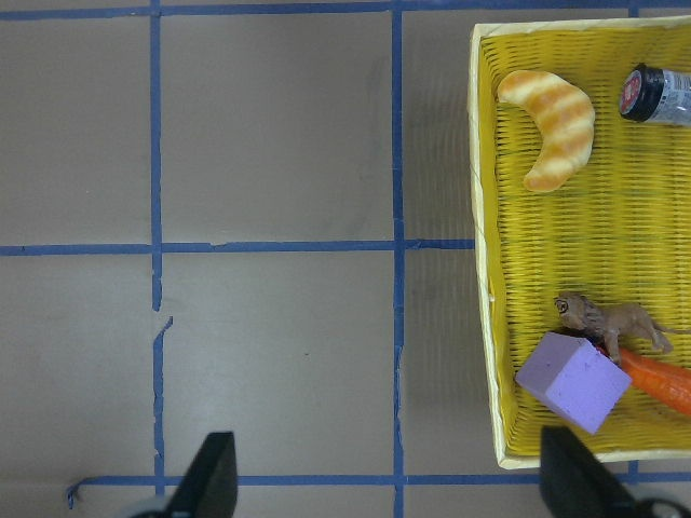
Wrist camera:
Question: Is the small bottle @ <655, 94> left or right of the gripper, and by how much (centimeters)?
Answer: right: 25.6

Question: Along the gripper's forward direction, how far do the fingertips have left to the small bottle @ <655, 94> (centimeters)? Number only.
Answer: 30.0

